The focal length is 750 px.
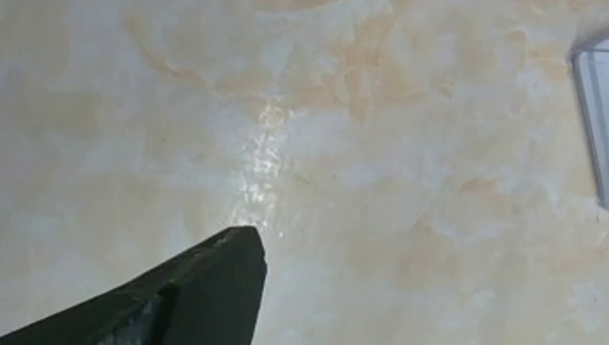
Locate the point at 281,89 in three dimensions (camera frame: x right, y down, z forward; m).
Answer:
(-0.007, -0.031, 0.287)

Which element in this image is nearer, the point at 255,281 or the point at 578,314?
the point at 255,281

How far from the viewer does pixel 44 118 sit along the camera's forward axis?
10.06 inches

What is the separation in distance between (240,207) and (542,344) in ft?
0.60

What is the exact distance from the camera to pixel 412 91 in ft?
1.02

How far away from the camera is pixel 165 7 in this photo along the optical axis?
265mm

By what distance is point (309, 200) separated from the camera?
30.1 cm

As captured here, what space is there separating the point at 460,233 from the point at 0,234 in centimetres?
18.1

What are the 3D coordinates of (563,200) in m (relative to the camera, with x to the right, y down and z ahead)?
(0.130, 0.014, 0.363)

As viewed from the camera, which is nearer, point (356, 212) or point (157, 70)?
point (157, 70)

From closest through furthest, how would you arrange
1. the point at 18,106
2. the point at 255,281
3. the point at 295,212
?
the point at 255,281 < the point at 18,106 < the point at 295,212

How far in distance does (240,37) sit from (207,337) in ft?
0.55

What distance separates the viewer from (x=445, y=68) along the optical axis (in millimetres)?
317

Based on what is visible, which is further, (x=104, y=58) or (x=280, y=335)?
(x=280, y=335)

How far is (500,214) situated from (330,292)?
0.09 m

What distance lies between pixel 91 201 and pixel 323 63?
0.313 ft

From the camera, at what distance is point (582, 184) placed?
1.206 ft

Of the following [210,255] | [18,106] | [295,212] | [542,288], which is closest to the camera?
[210,255]

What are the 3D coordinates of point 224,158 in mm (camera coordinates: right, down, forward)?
(-27, -5, 283)

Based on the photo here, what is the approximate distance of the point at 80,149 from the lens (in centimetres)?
26.2

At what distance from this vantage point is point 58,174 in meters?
0.26

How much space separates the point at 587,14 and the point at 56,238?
0.825ft

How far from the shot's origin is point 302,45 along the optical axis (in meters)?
0.29
